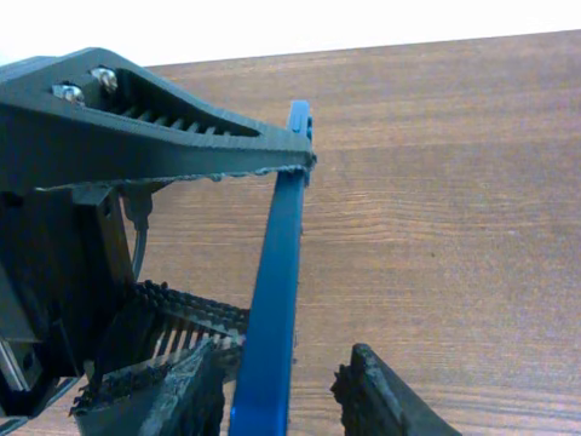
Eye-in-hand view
Seen from the camera, pixel (219,191) lies at a depth of 431 mm.
As the crow flies, the phone @ (276,279) to pixel (58,376) is 102 mm.
The distance between the lens and the phone @ (276,279) is 93 mm.
The camera sees pixel (559,148) at a depth of 397 mm.
Pixel (107,368) and pixel (219,191) are 303 mm apart.
